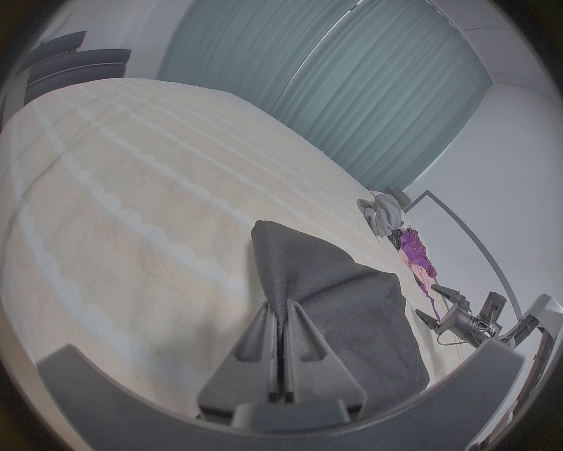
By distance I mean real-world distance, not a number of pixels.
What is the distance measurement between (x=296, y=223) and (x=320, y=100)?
5.022 ft

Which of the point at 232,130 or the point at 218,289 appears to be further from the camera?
the point at 232,130

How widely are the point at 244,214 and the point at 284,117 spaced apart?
5.026 feet

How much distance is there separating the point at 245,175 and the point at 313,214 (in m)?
0.142

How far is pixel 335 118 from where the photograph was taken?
1234 millimetres

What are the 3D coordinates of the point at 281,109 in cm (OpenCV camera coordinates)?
(0.3, -112.6, 125.0)

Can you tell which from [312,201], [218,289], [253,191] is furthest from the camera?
[312,201]

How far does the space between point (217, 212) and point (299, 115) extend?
154.9cm

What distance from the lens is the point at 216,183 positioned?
18.7 centimetres

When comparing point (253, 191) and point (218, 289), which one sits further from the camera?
point (253, 191)

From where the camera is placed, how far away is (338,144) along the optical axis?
4.555ft

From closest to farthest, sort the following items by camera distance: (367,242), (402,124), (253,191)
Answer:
(253,191) < (367,242) < (402,124)

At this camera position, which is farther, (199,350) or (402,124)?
(402,124)

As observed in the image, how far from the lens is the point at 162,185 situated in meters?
0.135

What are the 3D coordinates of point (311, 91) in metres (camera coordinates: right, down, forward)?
(0.285, -1.242, 1.109)

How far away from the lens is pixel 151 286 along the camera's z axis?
8.0 cm

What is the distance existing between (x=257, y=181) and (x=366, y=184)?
1767 mm

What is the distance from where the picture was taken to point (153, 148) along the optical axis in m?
0.155

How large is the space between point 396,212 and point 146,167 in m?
0.696

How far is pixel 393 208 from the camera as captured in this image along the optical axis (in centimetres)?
48.9

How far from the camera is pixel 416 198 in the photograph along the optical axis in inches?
48.45

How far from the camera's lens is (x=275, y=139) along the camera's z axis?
20.31 inches

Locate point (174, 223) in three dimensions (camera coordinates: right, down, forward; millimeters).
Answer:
(-96, -2, 121)
